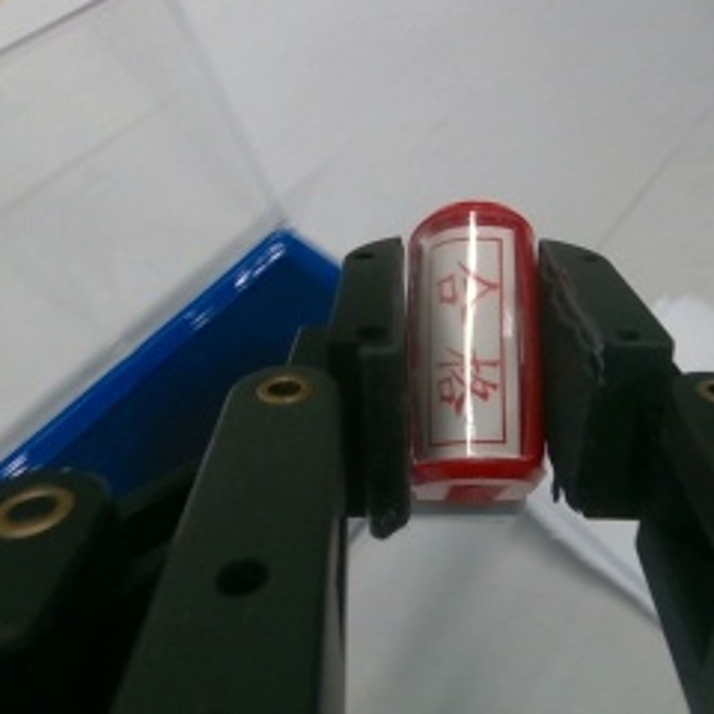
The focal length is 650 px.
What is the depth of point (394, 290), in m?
0.099
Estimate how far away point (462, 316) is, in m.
0.102
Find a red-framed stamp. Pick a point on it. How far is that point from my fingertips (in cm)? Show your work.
Where the fingertips would meet: pixel (454, 329), depth ≈ 10.8 cm
Red-framed stamp: pixel (471, 358), depth ≈ 10.0 cm
Ahead = object depth - fingertip depth = 10.0 - 10.8 = -0.8 cm
Right of the fingertips ≈ 0.2 cm
Down from the fingertips ≈ 0.5 cm
Distance = √(ahead² + right² + down²) = √((-0.8)² + 0.2² + 0.5²) = 1.0 cm
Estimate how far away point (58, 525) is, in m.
0.060
